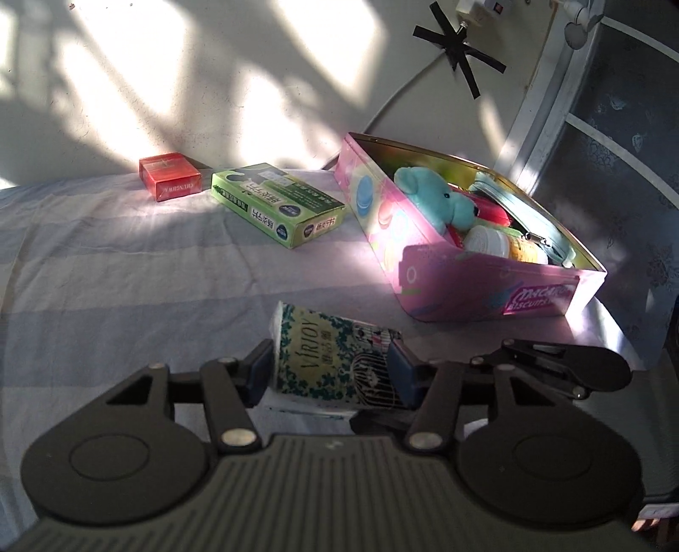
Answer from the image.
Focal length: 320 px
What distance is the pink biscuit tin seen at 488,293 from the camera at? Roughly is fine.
The camera is 242 millimeters from the pink biscuit tin seen at 488,293.
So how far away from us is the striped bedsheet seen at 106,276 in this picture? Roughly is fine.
The striped bedsheet seen at 106,276 sits about 199 millimeters away.
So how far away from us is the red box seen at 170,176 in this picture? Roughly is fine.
296 millimeters from the camera.
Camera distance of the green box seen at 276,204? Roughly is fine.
I'd say 285 millimeters.
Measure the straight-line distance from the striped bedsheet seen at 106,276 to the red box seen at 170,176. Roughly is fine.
Looks like 144 millimeters.
